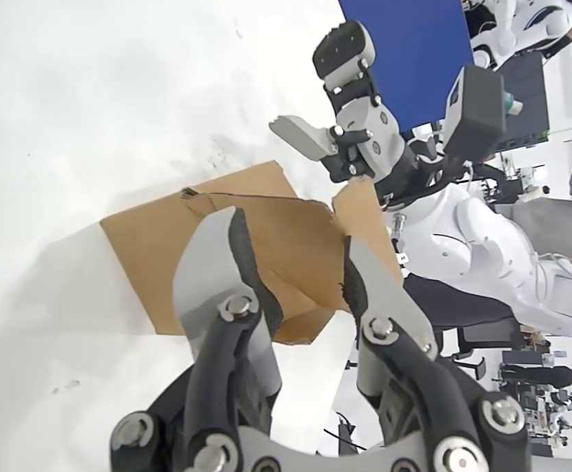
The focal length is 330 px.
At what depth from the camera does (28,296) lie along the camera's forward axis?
177mm

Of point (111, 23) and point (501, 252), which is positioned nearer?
point (111, 23)

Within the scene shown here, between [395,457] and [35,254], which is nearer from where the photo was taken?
[395,457]

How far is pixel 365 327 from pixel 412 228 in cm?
26.2

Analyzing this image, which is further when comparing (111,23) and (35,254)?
(111,23)

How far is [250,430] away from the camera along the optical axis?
2.61 inches

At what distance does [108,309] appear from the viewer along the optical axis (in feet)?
0.675

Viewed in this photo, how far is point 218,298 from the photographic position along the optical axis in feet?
0.324

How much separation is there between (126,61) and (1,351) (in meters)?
0.188

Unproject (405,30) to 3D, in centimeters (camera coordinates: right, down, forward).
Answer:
(43.8, -76.3, 116.9)

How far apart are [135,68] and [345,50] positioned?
6.69 inches

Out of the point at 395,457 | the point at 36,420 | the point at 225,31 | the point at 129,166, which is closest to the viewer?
the point at 395,457

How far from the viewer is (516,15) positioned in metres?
1.712

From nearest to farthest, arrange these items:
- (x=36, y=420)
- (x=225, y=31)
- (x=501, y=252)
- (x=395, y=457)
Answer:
(x=395, y=457) < (x=36, y=420) < (x=225, y=31) < (x=501, y=252)

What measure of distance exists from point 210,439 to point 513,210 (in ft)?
3.175

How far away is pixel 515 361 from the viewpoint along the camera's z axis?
4.379m

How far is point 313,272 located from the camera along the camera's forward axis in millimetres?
155

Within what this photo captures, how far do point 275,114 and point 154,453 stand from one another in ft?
1.115

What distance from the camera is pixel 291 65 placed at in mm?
395

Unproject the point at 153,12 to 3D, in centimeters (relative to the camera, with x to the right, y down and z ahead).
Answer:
(-9.9, -16.7, 25.8)

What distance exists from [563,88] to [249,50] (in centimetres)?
738.2

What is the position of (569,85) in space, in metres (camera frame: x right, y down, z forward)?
(5.024, -2.723, 5.107)

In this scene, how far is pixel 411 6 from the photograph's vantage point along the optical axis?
3.678ft
